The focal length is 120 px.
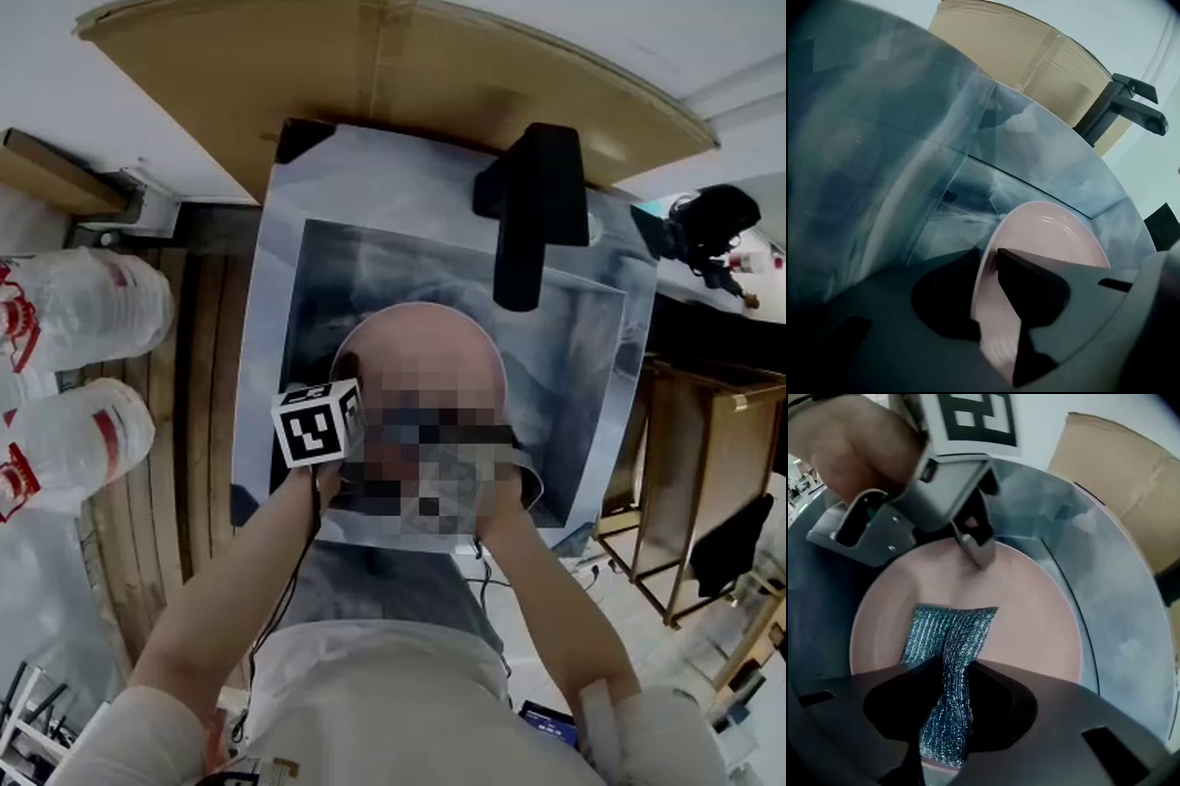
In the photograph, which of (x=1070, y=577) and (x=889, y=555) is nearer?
(x=889, y=555)

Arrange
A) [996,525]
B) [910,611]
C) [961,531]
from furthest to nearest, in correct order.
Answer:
[996,525], [910,611], [961,531]

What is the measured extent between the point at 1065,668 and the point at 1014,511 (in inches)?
9.82

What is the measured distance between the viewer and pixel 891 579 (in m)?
0.118

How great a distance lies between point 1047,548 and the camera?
255 mm

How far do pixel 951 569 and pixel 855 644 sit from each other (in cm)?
14.7

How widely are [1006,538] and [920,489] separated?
21.2 cm

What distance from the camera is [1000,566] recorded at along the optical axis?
0.569 ft

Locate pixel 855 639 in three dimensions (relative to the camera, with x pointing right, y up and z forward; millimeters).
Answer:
(-134, -54, 84)

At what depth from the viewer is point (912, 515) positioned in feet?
0.180

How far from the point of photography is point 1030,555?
0.763ft

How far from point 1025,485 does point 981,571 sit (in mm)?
144

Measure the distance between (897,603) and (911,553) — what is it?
62 mm

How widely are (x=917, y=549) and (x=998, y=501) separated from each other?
0.138 meters

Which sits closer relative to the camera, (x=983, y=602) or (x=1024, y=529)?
(x=983, y=602)

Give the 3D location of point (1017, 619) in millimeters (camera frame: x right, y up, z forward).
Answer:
(45, -38, 164)

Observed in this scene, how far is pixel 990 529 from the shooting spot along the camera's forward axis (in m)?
0.106

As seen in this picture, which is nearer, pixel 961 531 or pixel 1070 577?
pixel 961 531

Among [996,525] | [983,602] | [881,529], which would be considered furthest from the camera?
[996,525]

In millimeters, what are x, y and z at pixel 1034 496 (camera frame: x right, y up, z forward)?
(87, 147, 174)

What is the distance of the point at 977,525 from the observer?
0.101 metres

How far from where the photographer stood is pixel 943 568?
151mm

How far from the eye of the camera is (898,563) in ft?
0.391
